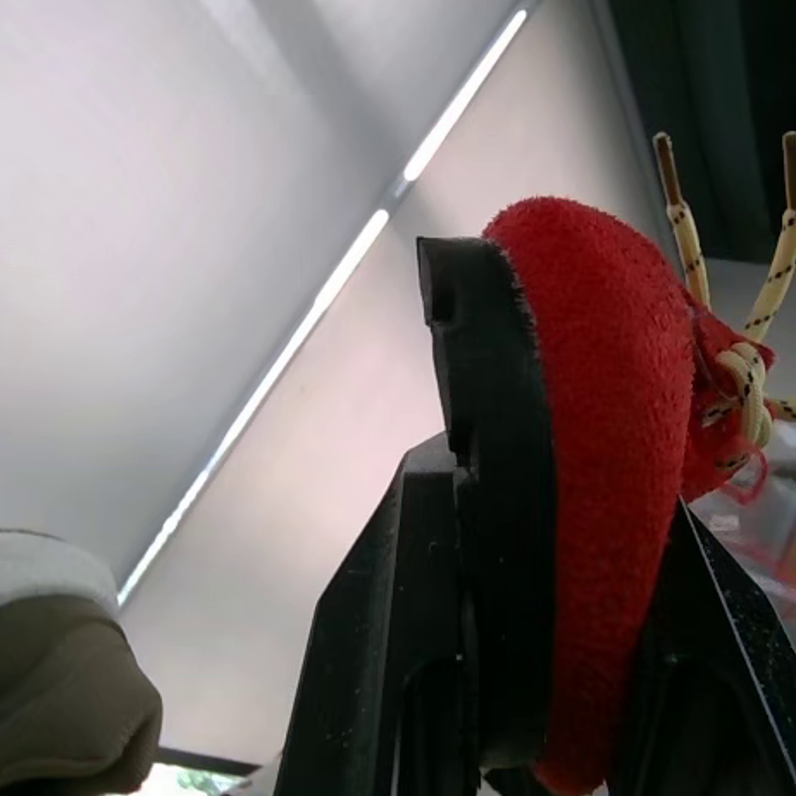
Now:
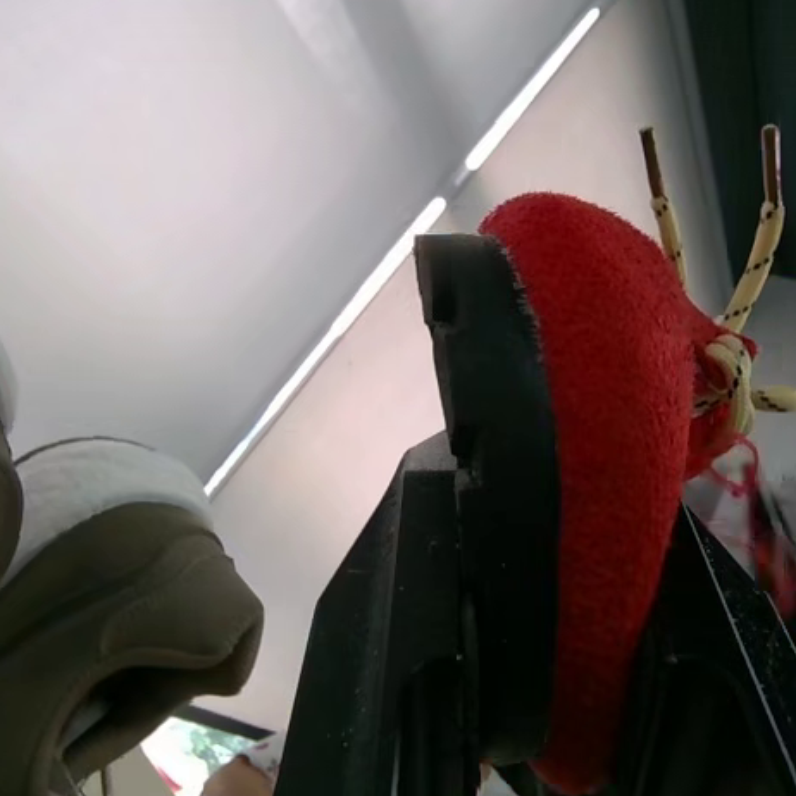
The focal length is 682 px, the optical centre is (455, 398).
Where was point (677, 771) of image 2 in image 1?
on the gripper
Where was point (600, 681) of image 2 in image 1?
on the gripper
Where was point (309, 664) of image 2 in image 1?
on the gripper
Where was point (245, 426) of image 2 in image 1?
[200, 456]
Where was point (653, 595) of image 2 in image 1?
on the gripper
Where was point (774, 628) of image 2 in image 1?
on the gripper
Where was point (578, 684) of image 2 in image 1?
on the gripper
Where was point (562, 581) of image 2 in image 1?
on the gripper
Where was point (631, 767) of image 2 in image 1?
on the gripper
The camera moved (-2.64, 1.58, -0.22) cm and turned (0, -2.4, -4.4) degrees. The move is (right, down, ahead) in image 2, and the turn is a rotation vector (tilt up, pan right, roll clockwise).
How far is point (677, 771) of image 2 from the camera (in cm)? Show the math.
Match in image 1: it moves with the camera, so can't triangulate
Depth by eye ~ 6.2 cm
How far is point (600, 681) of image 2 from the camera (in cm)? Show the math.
Match in image 1: it moves with the camera, so can't triangulate
Depth by eye ~ 6.3 cm
